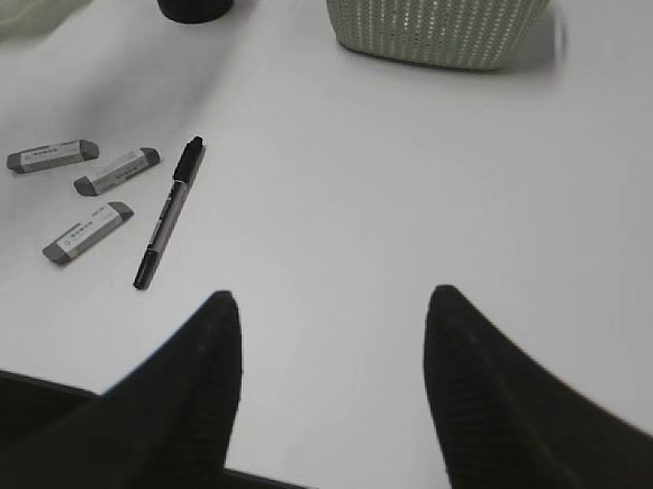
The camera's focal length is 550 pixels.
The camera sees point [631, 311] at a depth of 15 in.
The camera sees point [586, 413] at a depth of 3 in.
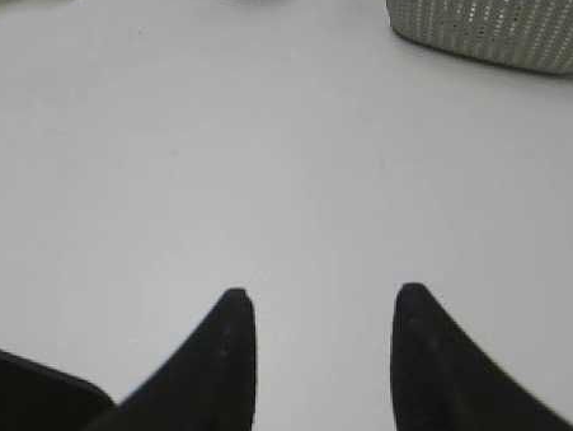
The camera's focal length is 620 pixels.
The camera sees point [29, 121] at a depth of 19 in.
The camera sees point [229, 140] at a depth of 18 in.
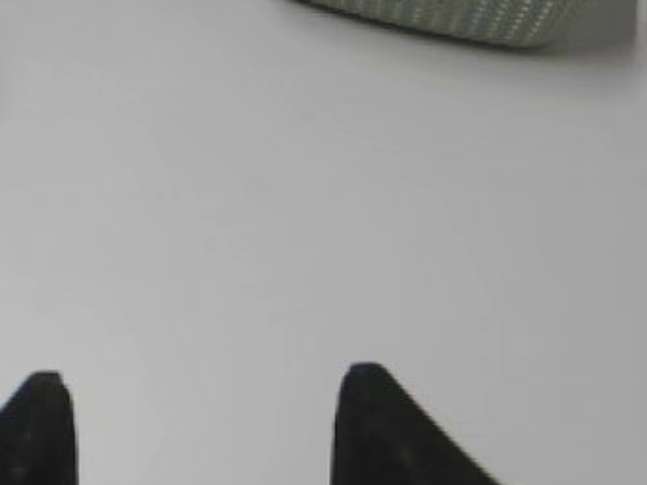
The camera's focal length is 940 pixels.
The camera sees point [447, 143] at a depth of 19 in.
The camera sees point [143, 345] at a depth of 15 in.
